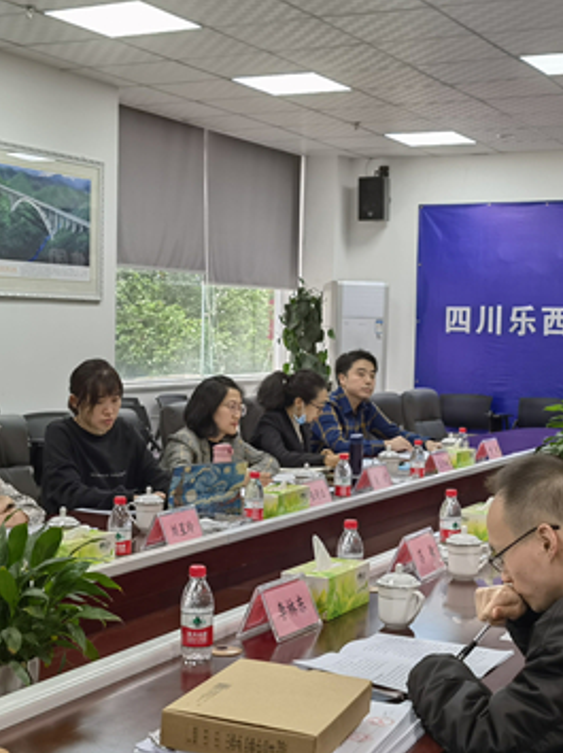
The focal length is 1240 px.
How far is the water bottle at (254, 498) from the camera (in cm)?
395.0
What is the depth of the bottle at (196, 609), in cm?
237.7
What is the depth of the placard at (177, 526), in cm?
362.8
